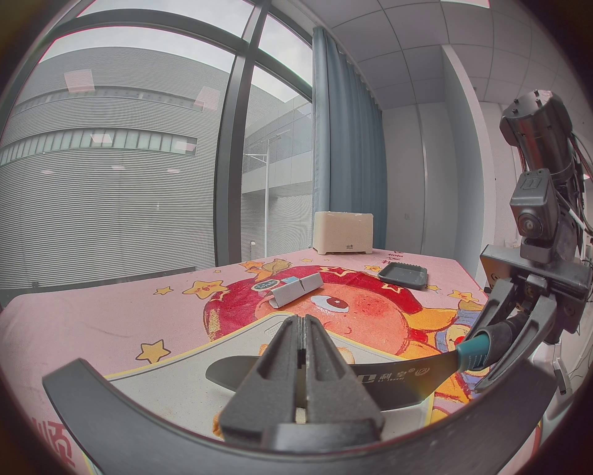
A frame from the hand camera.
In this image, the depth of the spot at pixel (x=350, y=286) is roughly 30.7 cm.
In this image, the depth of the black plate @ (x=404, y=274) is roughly 36.1 cm.
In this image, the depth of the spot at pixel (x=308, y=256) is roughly 54.8 cm.
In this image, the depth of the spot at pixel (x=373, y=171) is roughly 184.3 cm.
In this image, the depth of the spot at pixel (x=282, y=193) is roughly 104.2 cm.
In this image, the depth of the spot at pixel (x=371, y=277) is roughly 35.1 cm.
